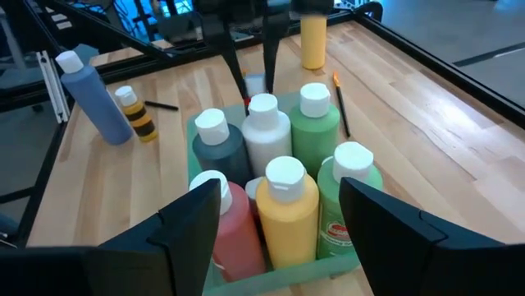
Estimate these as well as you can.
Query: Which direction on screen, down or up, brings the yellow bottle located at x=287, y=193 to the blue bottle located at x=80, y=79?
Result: up
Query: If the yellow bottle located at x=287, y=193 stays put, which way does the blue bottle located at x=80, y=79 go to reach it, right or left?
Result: right
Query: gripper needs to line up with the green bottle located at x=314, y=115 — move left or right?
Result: right
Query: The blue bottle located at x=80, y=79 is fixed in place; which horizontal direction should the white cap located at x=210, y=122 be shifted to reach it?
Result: left
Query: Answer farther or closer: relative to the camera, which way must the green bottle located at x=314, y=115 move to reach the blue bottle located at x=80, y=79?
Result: farther
